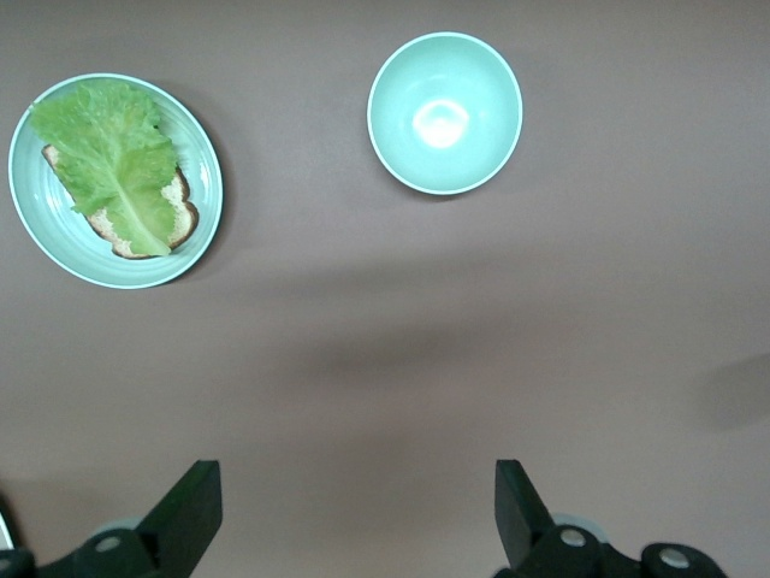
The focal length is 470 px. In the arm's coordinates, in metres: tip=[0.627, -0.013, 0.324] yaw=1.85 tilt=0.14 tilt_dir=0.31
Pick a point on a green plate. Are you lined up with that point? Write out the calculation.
Green plate: at (60, 231)
Where the gripper would land: (377, 281)
Error right in the image ≈ -0.314 m
Error up in the image ≈ 0.060 m
Image right, in the arm's axes = (cos(yaw), sin(yaw)) = (cos(1.85), sin(1.85)) = (-0.276, 0.961)
Image up, in the arm's axes = (-sin(yaw), cos(yaw)) = (-0.961, -0.276)
Move = error right · image right + error up · image up = -0.314 · (-0.276, 0.961) + 0.060 · (-0.961, -0.276) = (0.029, -0.318) m
Target = tip + move = (0.627, -0.013) + (0.029, -0.318) = (0.656, -0.331) m
Distance to move = √(0.029² + (-0.318)²) = 0.319 m
Lined up (within 0.02 m)? 0.319 ≥ 0.02, so no
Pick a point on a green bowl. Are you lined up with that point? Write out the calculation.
Green bowl: at (445, 96)
Where the gripper would land: (377, 281)
Error right in the image ≈ 0.068 m
Error up in the image ≈ 0.180 m
Image right, in the arm's axes = (cos(yaw), sin(yaw)) = (cos(1.85), sin(1.85)) = (-0.276, 0.961)
Image up, in the arm's axes = (-sin(yaw), cos(yaw)) = (-0.961, -0.276)
Move = error right · image right + error up · image up = 0.068 · (-0.276, 0.961) + 0.180 · (-0.961, -0.276) = (-0.192, 0.016) m
Target = tip + move = (0.627, -0.013) + (-0.192, 0.016) = (0.435, 0.003) m
Distance to move = √((-0.192)² + 0.016²) = 0.193 m
Lined up (within 0.02 m)? 0.193 ≥ 0.02, so no
